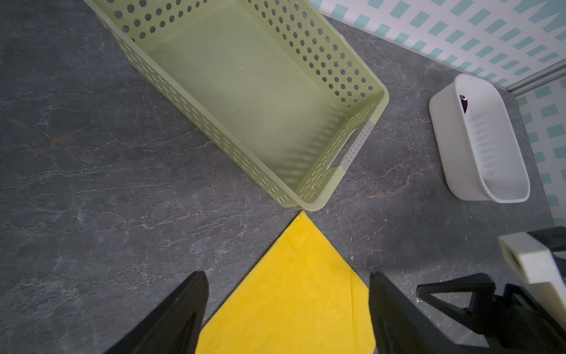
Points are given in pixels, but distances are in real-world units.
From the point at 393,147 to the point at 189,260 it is 374 mm.
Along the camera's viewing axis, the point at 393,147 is 376 mm out.
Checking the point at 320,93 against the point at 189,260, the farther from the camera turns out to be the point at 320,93.
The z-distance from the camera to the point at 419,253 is 340 mm.
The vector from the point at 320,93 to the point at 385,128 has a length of 147 mm.
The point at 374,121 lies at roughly 256 mm from the camera.
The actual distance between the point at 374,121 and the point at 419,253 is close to 240 mm.
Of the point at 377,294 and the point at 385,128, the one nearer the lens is the point at 377,294.
